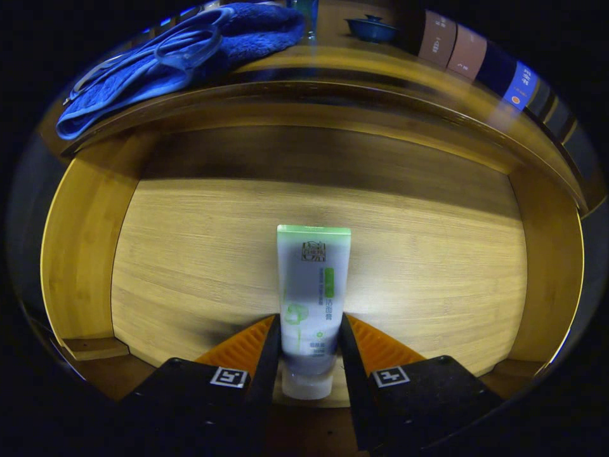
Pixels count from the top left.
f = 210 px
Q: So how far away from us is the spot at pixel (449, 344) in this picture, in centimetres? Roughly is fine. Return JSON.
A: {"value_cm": 13}
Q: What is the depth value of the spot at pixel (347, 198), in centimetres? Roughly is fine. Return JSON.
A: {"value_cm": 17}
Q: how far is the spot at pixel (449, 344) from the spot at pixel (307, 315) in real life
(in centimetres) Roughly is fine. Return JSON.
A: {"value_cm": 15}
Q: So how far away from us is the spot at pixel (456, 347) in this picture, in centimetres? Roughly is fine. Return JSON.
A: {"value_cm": 13}
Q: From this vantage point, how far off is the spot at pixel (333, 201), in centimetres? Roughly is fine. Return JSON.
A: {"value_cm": 17}
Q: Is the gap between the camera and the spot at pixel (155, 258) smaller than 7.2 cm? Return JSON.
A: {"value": false}
